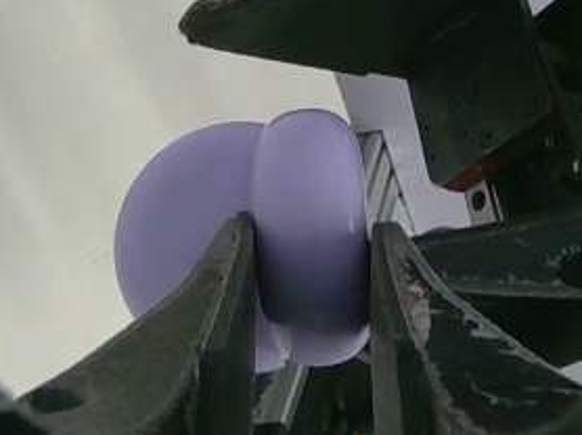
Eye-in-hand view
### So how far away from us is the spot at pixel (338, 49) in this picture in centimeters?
about 23.0 centimetres

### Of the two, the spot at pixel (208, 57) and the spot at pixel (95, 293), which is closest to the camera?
the spot at pixel (95, 293)

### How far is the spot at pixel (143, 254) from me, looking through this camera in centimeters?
about 16.1 centimetres

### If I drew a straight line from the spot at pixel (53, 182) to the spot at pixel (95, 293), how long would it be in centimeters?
about 5.1 centimetres

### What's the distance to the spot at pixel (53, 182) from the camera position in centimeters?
about 34.0 centimetres

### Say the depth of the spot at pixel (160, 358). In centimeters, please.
about 8.8 centimetres

